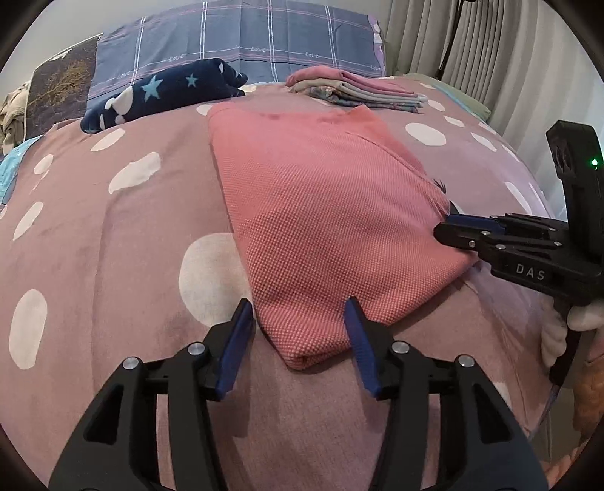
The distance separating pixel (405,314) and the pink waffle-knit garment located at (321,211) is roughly 0.077 metres.
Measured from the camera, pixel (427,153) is 0.260 metres away.
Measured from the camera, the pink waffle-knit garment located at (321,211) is 0.134 metres away.
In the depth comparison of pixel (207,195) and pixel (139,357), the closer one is pixel (139,357).
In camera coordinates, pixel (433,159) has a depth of 0.252 metres.
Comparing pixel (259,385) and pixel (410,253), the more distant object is pixel (410,253).
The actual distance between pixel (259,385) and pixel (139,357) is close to 0.064 metres.
